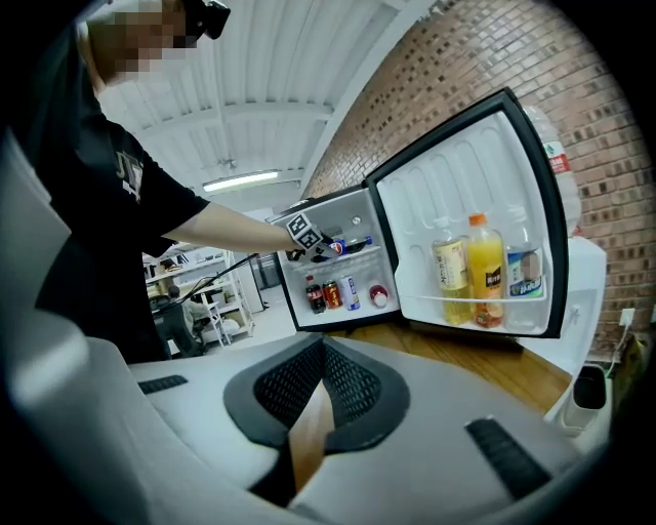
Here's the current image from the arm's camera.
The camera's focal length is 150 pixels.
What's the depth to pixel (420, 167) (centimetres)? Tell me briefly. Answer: The range from the camera to pixel (420, 167) is 29.5 centimetres.
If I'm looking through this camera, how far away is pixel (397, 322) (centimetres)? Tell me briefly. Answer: The estimated depth of pixel (397, 322) from the camera is 49.1 centimetres.
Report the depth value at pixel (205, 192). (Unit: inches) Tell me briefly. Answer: In camera coordinates, pixel (205, 192) has a depth of 95.0 inches.
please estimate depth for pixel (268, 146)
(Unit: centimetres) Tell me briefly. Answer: The depth of pixel (268, 146) is 204.9 centimetres.
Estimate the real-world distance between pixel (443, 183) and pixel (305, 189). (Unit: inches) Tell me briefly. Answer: Between pixel (443, 183) and pixel (305, 189), the distance is 122.4 inches.
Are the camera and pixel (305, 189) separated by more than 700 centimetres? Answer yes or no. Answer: no
